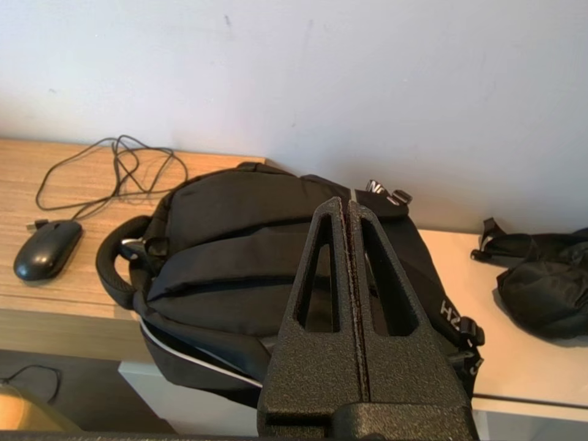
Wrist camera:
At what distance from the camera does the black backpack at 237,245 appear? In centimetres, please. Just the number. 47.5
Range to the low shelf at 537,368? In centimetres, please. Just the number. 64.7
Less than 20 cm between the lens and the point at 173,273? No.
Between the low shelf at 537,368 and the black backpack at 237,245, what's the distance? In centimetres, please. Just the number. 55.4
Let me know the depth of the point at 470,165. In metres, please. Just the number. 0.727
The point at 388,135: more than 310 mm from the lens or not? Yes.
